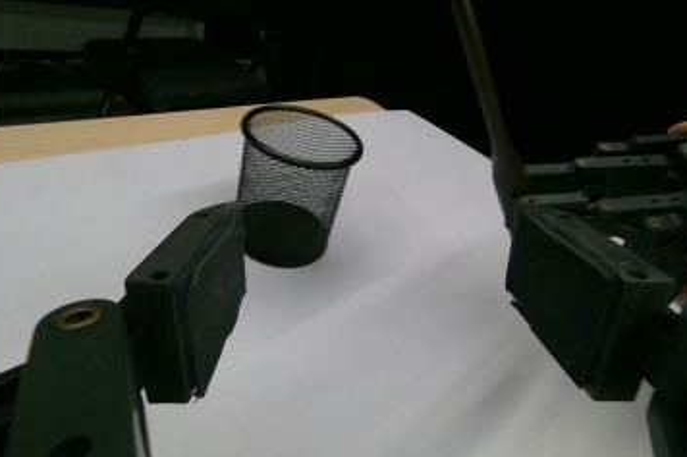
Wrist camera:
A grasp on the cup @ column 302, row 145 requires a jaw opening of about 7 centimetres.
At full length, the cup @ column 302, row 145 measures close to 13 centimetres.
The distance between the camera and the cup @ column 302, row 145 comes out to 35 centimetres.
